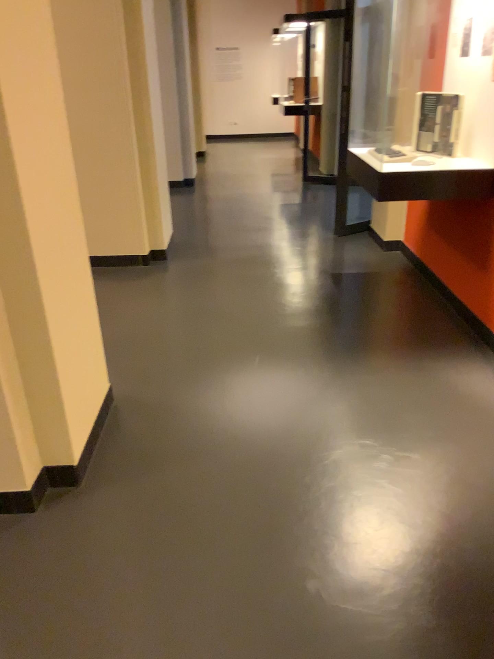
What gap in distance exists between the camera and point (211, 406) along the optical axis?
247 centimetres

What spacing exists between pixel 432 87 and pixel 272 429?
2.51 m

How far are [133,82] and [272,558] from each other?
134 inches

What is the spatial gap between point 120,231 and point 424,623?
137 inches

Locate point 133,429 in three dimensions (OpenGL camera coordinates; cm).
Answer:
(-48, -46, -232)

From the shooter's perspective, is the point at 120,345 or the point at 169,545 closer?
the point at 169,545

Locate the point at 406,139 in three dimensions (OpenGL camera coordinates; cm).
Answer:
(116, 132, -392)

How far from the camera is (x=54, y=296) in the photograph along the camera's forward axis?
1.81 metres

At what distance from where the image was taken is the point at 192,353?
2.95 m

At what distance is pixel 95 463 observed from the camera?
6.96 feet

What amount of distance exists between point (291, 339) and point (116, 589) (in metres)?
1.73

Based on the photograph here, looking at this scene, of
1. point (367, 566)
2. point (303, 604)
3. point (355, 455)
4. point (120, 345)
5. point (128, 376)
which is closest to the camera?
point (303, 604)

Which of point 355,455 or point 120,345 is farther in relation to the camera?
point 120,345

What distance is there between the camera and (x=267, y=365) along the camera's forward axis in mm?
2795

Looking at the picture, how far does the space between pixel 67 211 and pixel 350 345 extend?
1660 mm

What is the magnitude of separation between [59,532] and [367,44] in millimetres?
4364

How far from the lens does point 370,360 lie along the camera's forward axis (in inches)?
111

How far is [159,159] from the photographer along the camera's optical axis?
432cm

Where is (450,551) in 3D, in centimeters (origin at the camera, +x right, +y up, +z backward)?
(64, -71, -169)

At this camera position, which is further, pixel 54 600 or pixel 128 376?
pixel 128 376

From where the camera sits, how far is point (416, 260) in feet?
13.8

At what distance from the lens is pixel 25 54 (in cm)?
160

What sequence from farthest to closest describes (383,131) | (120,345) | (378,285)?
(383,131) → (378,285) → (120,345)
